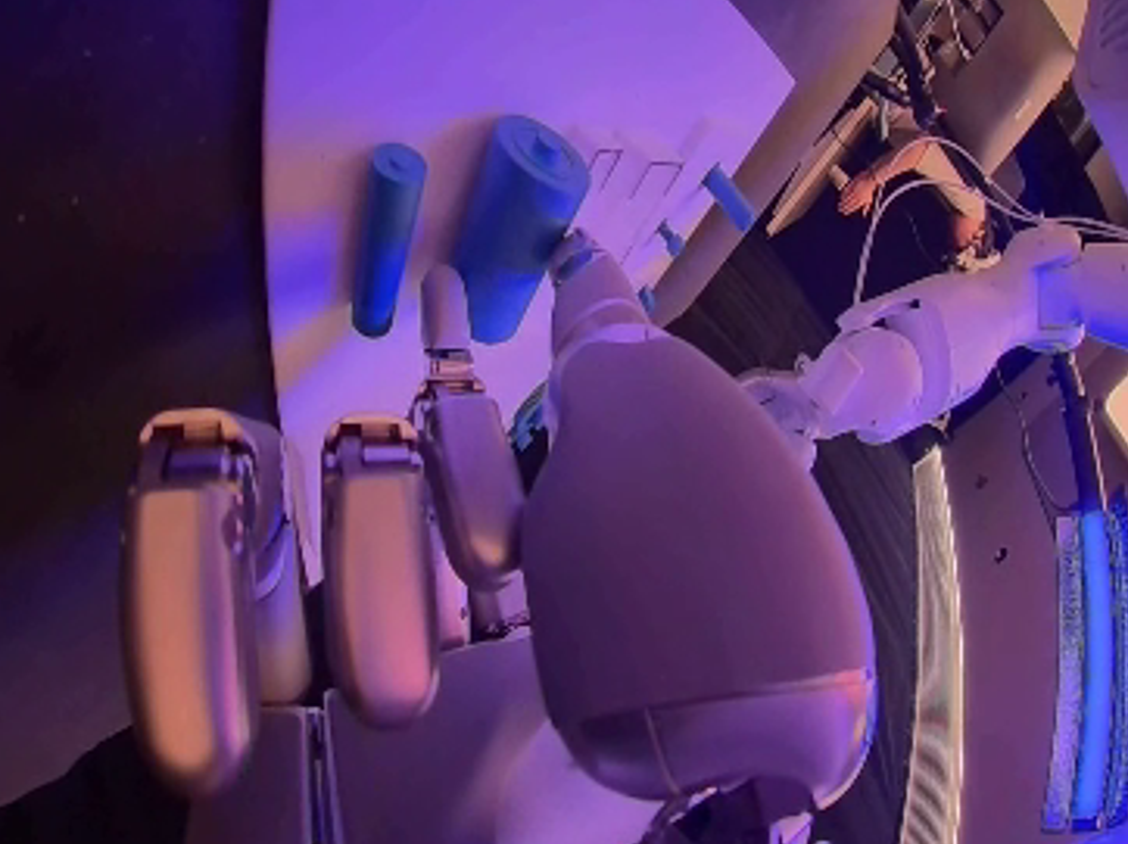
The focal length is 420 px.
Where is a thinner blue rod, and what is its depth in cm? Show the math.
Location: (387, 235)
Edges: (372, 338), (400, 144)
Span in the image = √((400 − 372)² + (338 − 144)²) = 196 px
Physical span ≈ 4.9 cm
Depth = focal length × physical span / span in the image = 420 × 4.9 / 196 = 10.5 cm
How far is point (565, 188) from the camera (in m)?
0.112
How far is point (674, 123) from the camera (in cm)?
19.2
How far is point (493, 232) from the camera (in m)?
0.123
